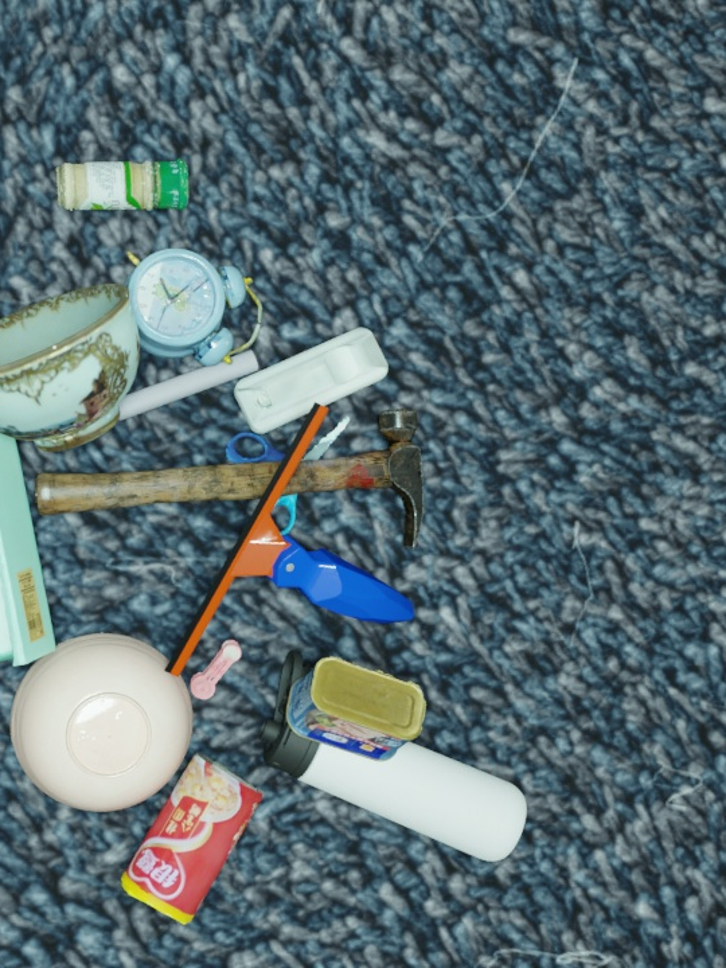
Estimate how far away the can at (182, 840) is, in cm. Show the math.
Edge pixels: (231, 771), (151, 907)
Physical span ≈ 12.9 cm
Span in the image = sqrt((231 - 151)^2 + (907 - 771)^2) = 158 px
Focal length ≈ 1230 px
Depth = focal length * physical span / span in the image = 1230 * 12.9 / 158 = 100.4 cm
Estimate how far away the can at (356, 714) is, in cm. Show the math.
Edge pixels: (290, 689), (421, 729)
Physical span ≈ 10.9 cm
Span in the image = sqrt((421 - 290)^2 + (729 - 689)^2) = 137 px
Depth = focal length * physical span / span in the image = 1230 * 10.9 / 137 = 97.9 cm
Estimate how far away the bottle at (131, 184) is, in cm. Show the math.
Edge pixels: (56, 186), (188, 183)
Physical span ≈ 11.1 cm
Span in the image = sqrt((188 - 56)^2 + (186 - 183)^2) = 132 px
Depth = focal length * physical span / span in the image = 1230 * 11.1 / 132 = 103.4 cm
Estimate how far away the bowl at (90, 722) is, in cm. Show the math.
Edge pixels: (10, 722), (193, 722)
Physical span ≈ 14.8 cm
Span in the image = 193 - 10 = 183 px
Depth = focal length * physical span / span in the image = 1230 * 14.8 / 183 = 99.5 cm
